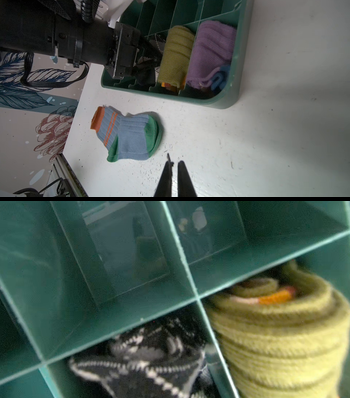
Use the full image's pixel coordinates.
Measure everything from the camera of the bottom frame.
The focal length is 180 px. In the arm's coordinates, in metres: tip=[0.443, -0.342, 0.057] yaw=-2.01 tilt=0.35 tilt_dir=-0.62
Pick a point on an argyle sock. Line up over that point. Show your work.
Argyle sock: at (144, 371)
Going straight down, the gripper lands at: (150, 345)
Offset right in the image ≈ -0.005 m
Offset up in the image ≈ 0.025 m, ignoring height (the point only appears below the landing spot because of the viewpoint)
Image right, in the arm's axes = (cos(yaw), sin(yaw)) = (cos(-2.01), sin(-2.01)) = (-0.425, -0.905)
Image up, in the arm's axes = (-sin(yaw), cos(yaw)) = (0.905, -0.425)
Move = offset right × image right + offset up × image up = -0.005 × (-0.425, -0.905) + 0.025 × (0.905, -0.425) = (0.025, -0.006) m
Target = tip + move = (0.443, -0.342) + (0.025, -0.006) = (0.468, -0.348) m
Distance to move = √(0.025² + (-0.006)²) = 0.026 m
Lined up to begin with (within 0.02 m)? 0.026 ≥ 0.02, so no
